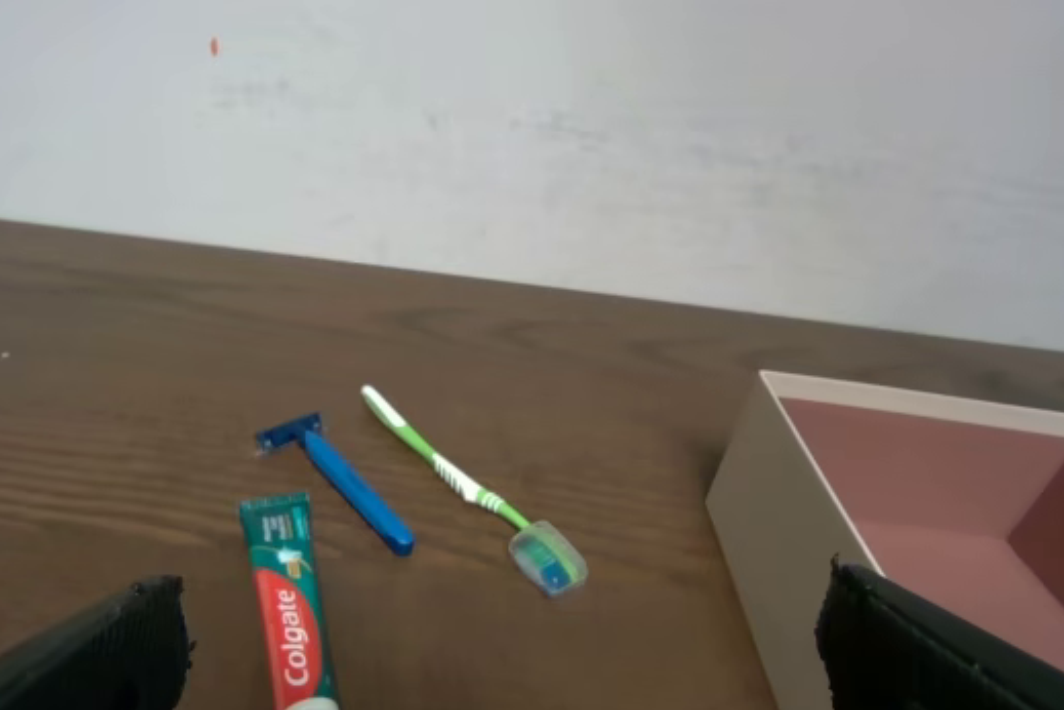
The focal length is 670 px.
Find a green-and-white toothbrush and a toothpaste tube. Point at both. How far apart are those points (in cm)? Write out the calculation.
Green-and-white toothbrush: at (548, 557), depth ~ 31.8 cm
Toothpaste tube: at (273, 516), depth ~ 31.9 cm
Difference across the image ~ 13.3 cm
Depth difference = 31.9 - 31.8 = 0.1 cm
Total distance = sqrt(difference across the image**2 + depth difference**2) = sqrt(13.3**2 + 0.1**2) = 13.3 cm
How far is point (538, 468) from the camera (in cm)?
39.7
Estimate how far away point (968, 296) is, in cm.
64.8
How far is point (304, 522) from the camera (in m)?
0.316
